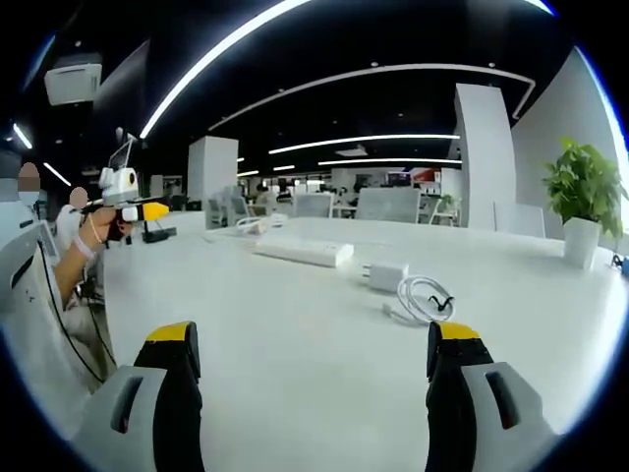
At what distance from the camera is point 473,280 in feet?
0.91

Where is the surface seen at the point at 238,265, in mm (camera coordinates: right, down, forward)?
(-143, 58, 374)

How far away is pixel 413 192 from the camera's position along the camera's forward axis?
1193mm

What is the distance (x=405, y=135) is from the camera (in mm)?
3743

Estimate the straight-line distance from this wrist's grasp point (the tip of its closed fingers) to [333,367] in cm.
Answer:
4.3

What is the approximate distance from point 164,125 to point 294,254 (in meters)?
5.05

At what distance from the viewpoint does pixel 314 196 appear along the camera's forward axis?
7.207 ft

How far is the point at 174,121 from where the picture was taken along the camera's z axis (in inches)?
127.47

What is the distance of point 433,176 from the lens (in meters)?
4.07

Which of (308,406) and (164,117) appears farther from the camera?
(164,117)

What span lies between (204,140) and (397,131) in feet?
14.23

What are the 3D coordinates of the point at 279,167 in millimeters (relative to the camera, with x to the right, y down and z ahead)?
(-871, -1723, 5054)

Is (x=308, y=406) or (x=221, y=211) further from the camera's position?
(x=221, y=211)

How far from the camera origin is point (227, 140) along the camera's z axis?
4.35m

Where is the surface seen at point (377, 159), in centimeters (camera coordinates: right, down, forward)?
(153.4, -181.5, 460.1)

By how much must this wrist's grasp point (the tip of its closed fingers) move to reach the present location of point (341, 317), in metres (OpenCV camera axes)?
(0.018, 0.031, 0.080)

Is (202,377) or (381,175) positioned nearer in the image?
(202,377)

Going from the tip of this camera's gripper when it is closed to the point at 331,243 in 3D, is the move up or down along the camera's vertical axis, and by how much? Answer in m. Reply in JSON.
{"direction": "up", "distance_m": 0.039}

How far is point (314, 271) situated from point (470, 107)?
321.6 centimetres

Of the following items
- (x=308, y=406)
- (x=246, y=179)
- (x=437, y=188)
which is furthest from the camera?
(x=246, y=179)

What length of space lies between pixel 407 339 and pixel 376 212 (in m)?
1.27

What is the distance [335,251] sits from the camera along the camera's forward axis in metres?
0.38

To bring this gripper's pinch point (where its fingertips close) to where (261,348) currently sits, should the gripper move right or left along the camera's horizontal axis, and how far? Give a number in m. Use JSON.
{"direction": "left", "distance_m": 0.055}

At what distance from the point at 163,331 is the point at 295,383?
0.299ft

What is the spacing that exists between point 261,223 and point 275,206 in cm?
277.3

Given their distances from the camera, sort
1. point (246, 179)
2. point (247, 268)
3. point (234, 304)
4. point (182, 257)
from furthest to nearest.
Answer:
point (246, 179) → point (182, 257) → point (247, 268) → point (234, 304)

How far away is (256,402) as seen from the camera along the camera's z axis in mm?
95
